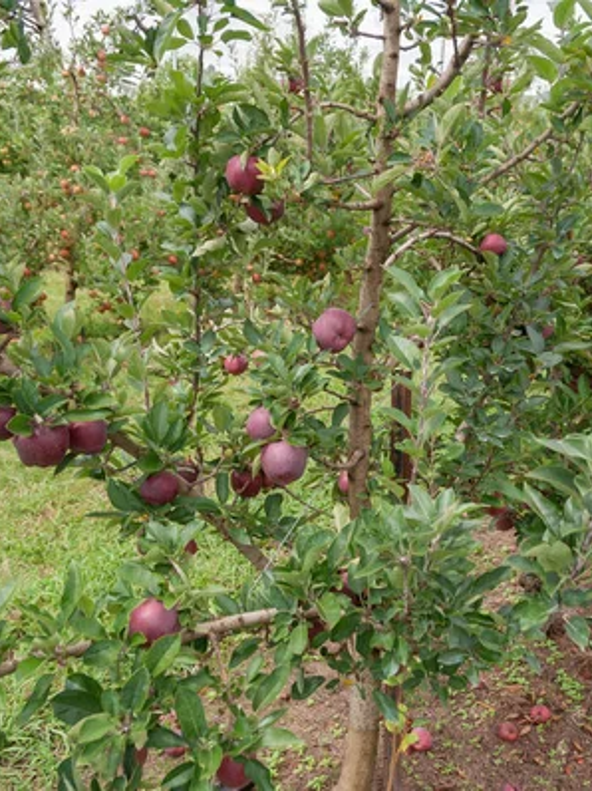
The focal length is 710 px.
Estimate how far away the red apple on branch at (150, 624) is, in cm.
113.9
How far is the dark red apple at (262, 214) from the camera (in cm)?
138.7
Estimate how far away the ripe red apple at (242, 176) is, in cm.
131.5
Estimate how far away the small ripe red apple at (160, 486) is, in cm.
135.6
